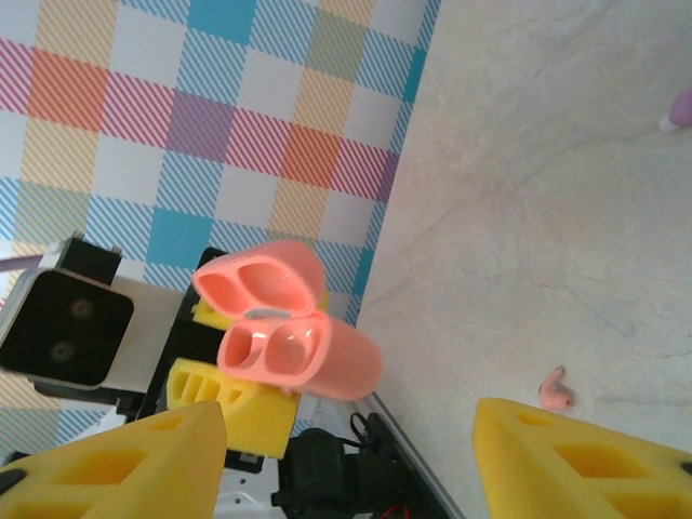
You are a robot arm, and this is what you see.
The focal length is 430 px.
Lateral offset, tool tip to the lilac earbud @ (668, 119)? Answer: Right 20.9 centimeters.
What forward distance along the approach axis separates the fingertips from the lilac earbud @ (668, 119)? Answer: 21.7 centimeters.
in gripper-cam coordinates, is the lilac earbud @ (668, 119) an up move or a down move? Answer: Up.
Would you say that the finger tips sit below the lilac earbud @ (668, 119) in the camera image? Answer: Yes.
